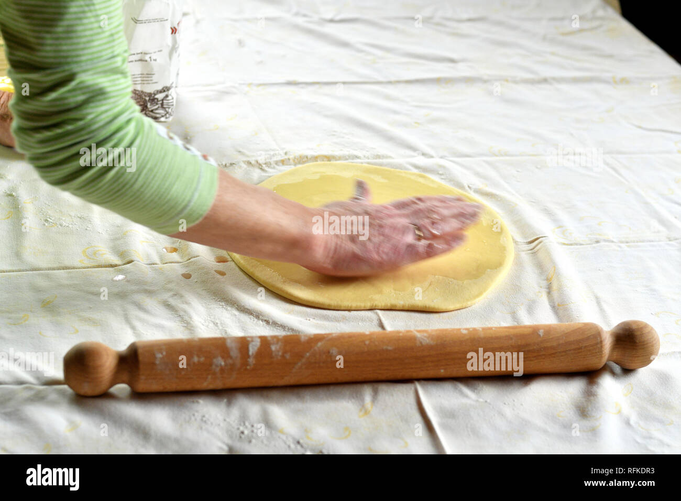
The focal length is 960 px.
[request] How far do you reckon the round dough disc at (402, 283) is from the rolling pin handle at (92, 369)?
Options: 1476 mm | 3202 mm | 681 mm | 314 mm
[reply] 314 mm
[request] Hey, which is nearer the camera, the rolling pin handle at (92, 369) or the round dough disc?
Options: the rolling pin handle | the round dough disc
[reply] the rolling pin handle
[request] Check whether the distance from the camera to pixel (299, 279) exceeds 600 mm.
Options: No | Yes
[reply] Yes
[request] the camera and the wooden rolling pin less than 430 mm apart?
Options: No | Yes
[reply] No
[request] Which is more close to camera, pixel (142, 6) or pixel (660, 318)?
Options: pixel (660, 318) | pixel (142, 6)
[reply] pixel (660, 318)
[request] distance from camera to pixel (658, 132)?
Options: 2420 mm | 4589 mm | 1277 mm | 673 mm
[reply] 1277 mm
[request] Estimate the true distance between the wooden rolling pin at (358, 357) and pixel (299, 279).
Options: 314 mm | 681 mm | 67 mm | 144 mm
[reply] 144 mm
